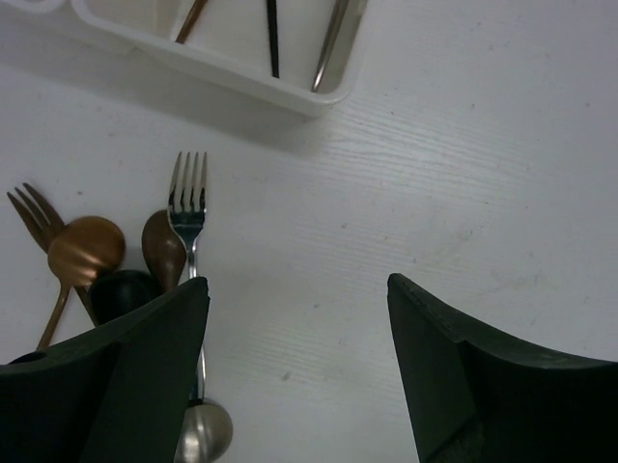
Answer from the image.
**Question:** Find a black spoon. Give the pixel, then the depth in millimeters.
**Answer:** (x=126, y=290), 256 mm

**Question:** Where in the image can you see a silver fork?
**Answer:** (x=188, y=193)

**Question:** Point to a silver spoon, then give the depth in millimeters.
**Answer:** (x=205, y=428), 285 mm

